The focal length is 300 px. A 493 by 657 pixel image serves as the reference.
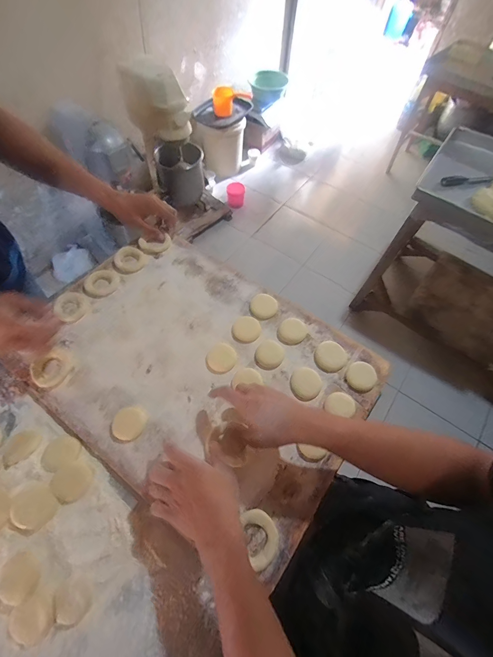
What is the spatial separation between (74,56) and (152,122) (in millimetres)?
416

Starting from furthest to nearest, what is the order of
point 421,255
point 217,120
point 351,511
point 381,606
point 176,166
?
point 217,120, point 421,255, point 176,166, point 351,511, point 381,606

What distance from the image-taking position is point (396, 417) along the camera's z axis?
1482 millimetres

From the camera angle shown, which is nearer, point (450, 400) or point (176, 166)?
point (450, 400)

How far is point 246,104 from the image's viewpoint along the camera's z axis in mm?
2078

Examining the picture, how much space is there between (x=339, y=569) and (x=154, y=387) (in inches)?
14.87

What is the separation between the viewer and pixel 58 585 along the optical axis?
1.254 ft

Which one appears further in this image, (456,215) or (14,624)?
(456,215)

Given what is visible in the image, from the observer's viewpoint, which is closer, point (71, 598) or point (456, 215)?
point (71, 598)

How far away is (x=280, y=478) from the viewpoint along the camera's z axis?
453mm

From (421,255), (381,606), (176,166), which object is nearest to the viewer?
(381,606)

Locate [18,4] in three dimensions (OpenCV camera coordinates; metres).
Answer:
(-0.906, -1.284, 1.186)

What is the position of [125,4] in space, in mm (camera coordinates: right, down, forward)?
(-521, -1397, 1291)

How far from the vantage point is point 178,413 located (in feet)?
1.630

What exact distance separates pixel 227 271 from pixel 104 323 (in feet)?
0.881

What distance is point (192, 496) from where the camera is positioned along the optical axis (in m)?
0.357

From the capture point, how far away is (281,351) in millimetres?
550

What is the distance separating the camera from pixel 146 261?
656 millimetres

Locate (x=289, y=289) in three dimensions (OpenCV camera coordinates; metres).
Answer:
(0.282, -0.255, 1.945)

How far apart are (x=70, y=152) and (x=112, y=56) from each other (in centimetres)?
50.4

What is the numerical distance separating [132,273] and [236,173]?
1.962 metres

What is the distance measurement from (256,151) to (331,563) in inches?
98.79

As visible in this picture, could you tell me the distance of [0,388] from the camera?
51.7cm
